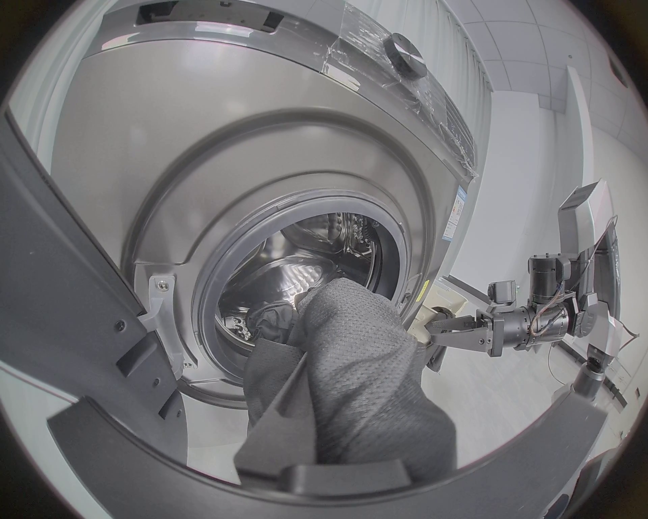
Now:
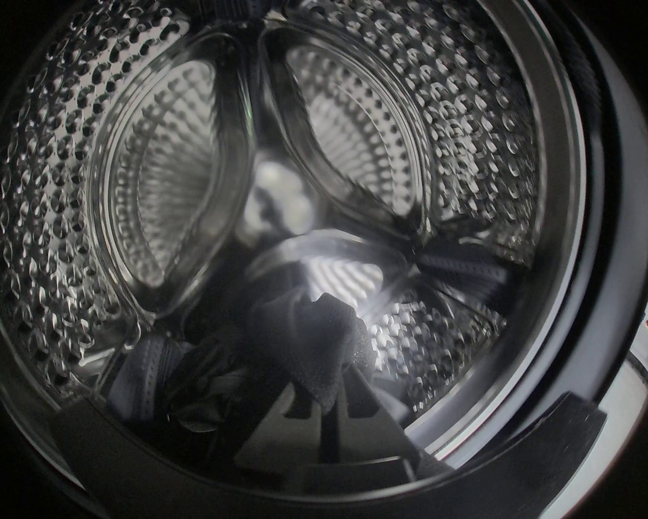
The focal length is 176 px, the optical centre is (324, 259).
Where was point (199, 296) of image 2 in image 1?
[234, 283]
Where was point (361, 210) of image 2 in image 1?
[309, 244]
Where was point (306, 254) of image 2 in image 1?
[283, 263]
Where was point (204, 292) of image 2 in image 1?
[237, 281]
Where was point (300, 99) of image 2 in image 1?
hidden
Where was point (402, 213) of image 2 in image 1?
[333, 241]
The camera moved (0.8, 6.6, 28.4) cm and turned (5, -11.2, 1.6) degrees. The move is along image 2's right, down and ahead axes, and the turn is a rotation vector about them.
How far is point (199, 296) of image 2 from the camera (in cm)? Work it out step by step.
In image 1: (234, 283)
Lens distortion: too large to triangulate
Depth by eye ≈ 19.8 cm
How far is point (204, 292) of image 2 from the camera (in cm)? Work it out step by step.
In image 1: (237, 281)
Lens distortion: too large to triangulate
Depth by eye ≈ 19.6 cm
